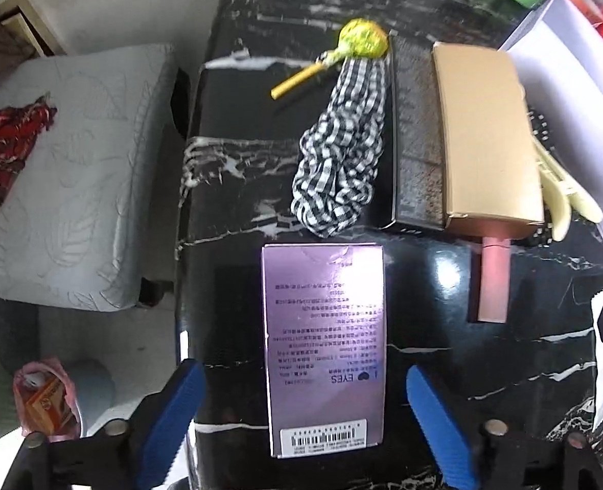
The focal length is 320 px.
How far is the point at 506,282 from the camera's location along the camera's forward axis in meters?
0.14

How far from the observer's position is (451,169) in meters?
0.12

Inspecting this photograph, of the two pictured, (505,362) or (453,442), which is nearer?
(453,442)

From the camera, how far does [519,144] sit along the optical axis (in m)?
0.11

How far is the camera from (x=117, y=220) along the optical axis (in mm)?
398

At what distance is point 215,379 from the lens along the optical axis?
126 millimetres

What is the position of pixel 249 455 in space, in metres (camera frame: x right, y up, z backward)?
(-0.025, -0.098, -0.122)

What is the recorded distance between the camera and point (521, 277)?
156 mm

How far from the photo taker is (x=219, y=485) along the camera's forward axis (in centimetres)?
11.7

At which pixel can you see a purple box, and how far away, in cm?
(324,347), 11.9 cm

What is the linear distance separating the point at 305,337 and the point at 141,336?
0.83 m

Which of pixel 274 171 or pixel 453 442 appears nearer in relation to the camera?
pixel 453 442

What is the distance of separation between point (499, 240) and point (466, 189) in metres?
0.05

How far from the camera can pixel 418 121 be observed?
0.445 feet

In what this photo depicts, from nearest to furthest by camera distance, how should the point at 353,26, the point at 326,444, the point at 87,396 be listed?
1. the point at 326,444
2. the point at 353,26
3. the point at 87,396

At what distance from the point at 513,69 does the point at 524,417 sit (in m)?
0.21

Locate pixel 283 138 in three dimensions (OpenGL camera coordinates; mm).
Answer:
(-8, 52, -146)

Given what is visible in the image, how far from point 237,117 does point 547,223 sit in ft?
0.58
